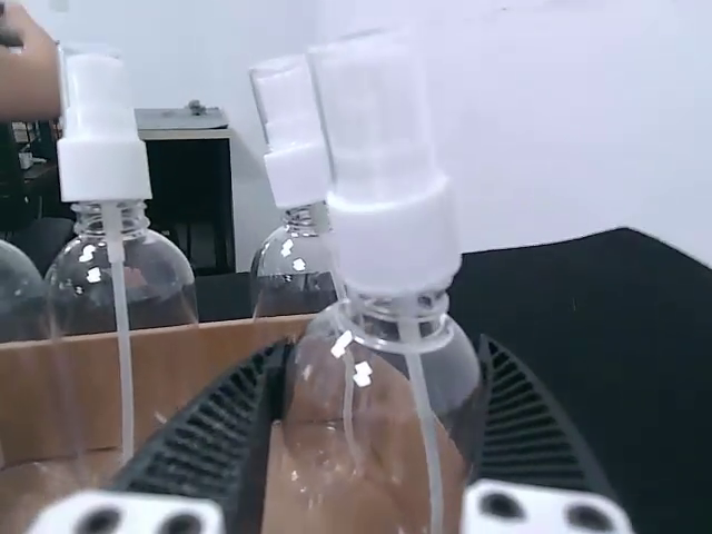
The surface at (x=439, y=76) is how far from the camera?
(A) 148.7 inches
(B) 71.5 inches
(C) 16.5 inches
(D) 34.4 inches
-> D
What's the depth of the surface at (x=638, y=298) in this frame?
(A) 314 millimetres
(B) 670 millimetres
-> A
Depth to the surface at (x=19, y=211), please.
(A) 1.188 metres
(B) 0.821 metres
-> B
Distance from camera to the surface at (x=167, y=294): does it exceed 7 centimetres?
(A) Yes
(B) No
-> A
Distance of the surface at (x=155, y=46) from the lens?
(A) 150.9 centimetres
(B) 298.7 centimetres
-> A
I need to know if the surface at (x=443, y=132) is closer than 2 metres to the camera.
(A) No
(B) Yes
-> B
